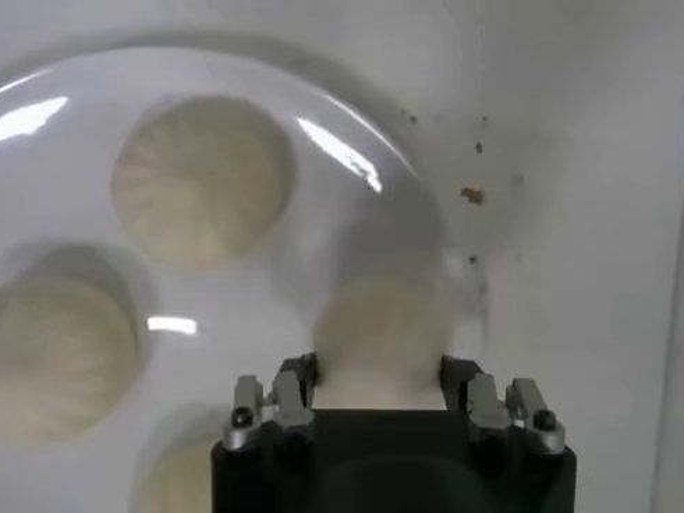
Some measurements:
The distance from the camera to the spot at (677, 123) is 30 cm.
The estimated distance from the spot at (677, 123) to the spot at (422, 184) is 19 cm.
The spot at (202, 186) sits 23 cm from the camera.
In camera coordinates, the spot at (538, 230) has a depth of 29 cm.
